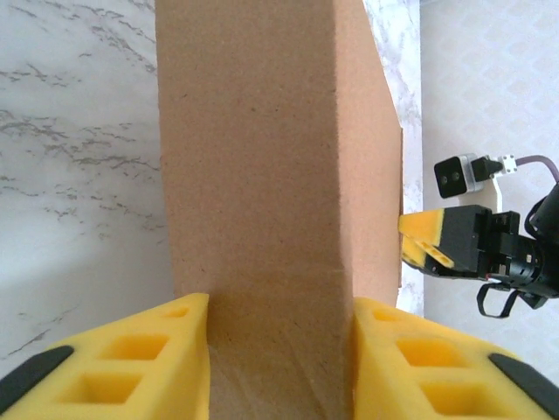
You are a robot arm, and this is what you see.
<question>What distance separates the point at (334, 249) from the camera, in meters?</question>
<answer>0.076 meters.</answer>
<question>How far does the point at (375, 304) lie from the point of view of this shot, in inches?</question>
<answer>3.3 inches.</answer>
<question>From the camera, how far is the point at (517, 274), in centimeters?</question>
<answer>32.1 centimeters.</answer>
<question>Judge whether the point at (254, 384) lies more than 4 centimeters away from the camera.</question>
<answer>Yes.</answer>
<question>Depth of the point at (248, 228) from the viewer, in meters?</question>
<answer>0.084 meters.</answer>
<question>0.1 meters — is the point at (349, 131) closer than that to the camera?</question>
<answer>Yes.</answer>
